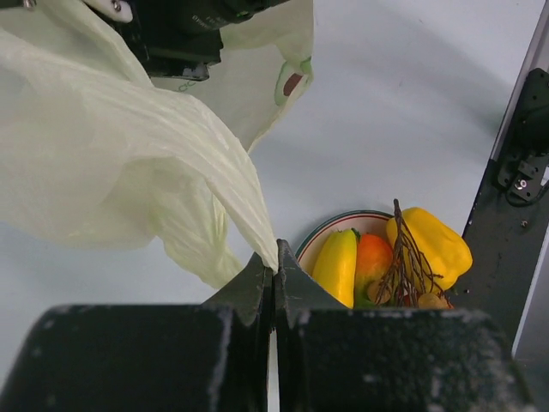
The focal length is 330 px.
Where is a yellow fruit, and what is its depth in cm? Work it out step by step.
Location: (336, 261)
Edges: (314, 266), (354, 268)
Apparent size = √((354 - 314)² + (268 - 266)²) = 40 px
Actual size ≈ 4.3 cm
Depth = focal length × actual size / apparent size = 330 × 4.3 / 40 = 35.5 cm
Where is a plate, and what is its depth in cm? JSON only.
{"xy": [364, 221], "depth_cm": 38.5}
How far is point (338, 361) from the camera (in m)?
0.030
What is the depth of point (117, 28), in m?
0.162
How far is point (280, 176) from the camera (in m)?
0.392
